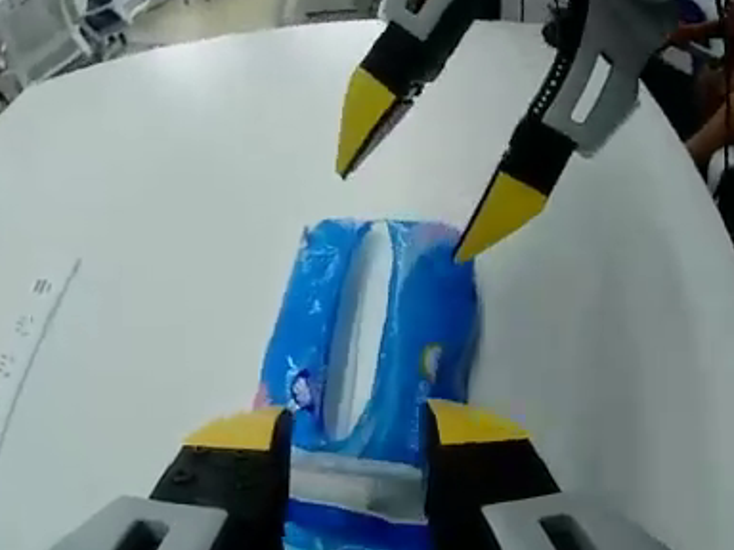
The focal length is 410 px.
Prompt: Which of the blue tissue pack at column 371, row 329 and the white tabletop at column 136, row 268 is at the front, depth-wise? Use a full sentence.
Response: Weighing the blue tissue pack at column 371, row 329 against the white tabletop at column 136, row 268 for camera distance, the nearer is the blue tissue pack.

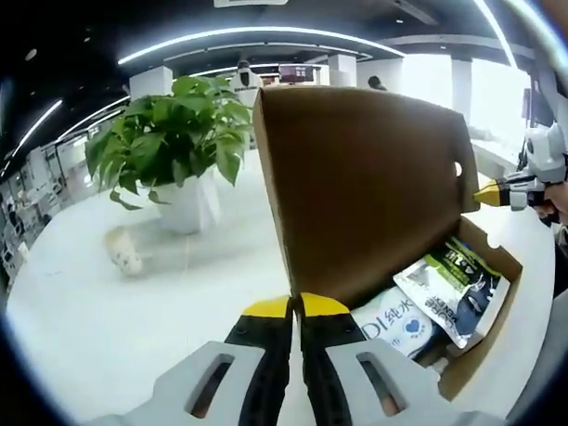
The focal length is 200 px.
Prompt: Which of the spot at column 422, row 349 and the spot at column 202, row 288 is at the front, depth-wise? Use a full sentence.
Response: Weighing the spot at column 422, row 349 against the spot at column 202, row 288 for camera distance, the nearer is the spot at column 422, row 349.

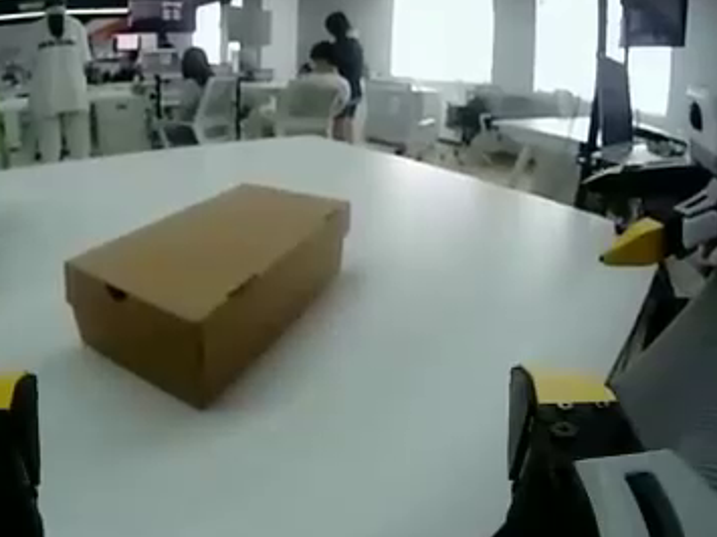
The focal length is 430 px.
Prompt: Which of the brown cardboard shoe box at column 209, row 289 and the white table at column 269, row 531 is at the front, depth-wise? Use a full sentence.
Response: Weighing the brown cardboard shoe box at column 209, row 289 against the white table at column 269, row 531 for camera distance, the nearer is the white table.

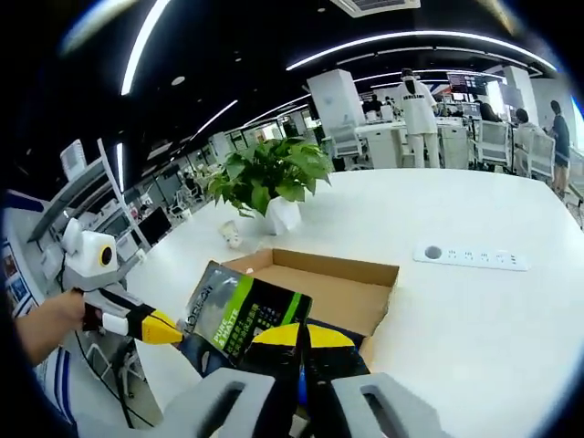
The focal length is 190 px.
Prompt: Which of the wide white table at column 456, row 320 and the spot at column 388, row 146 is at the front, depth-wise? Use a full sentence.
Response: Weighing the wide white table at column 456, row 320 against the spot at column 388, row 146 for camera distance, the nearer is the wide white table at column 456, row 320.

